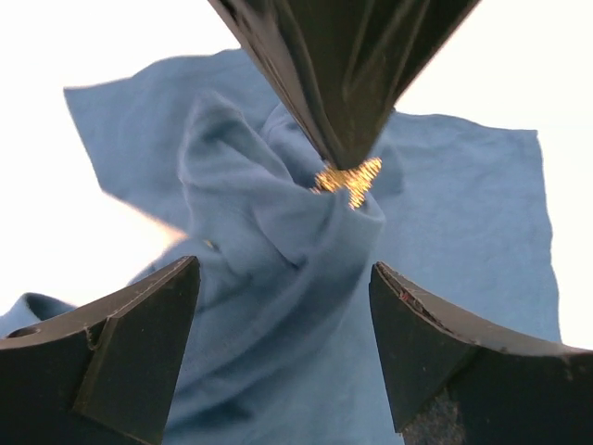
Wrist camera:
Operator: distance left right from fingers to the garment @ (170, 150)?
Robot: left by 3.6 inches
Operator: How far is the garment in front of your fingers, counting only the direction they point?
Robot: 5.3 inches
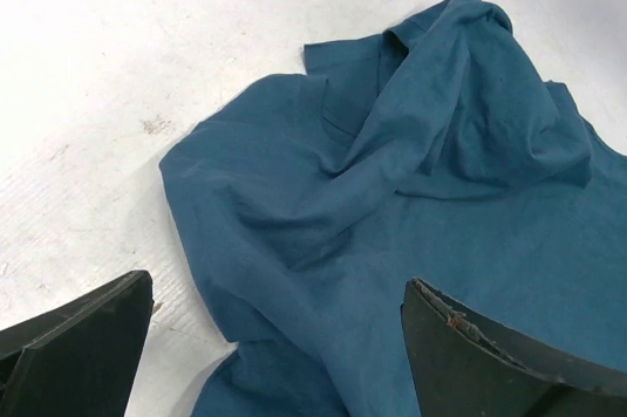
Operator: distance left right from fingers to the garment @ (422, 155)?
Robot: right by 3.3 inches
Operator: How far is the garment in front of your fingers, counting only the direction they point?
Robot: 5.4 inches
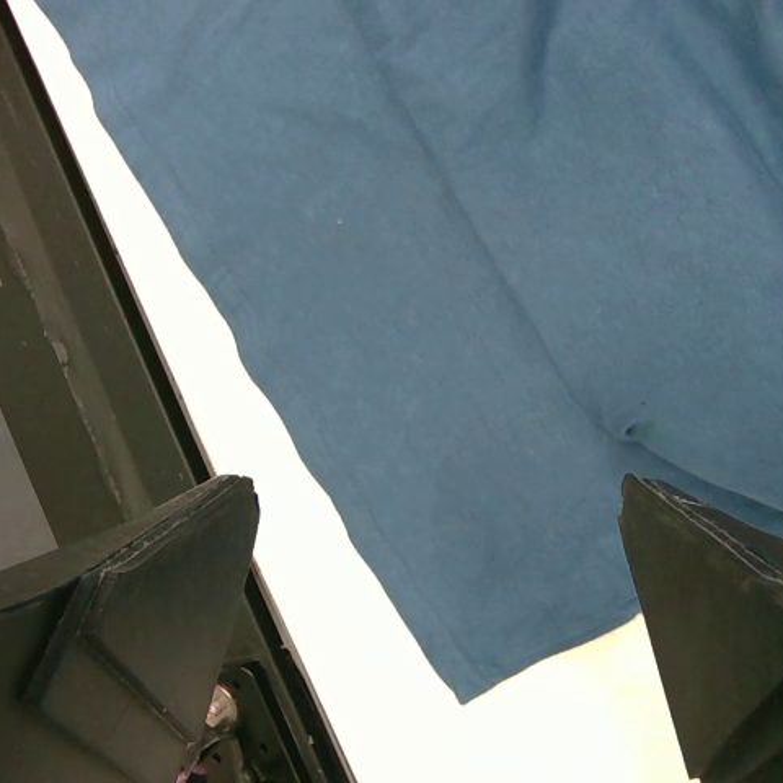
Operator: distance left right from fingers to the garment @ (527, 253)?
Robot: right by 1.6 inches
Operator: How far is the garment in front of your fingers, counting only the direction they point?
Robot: 5.4 inches
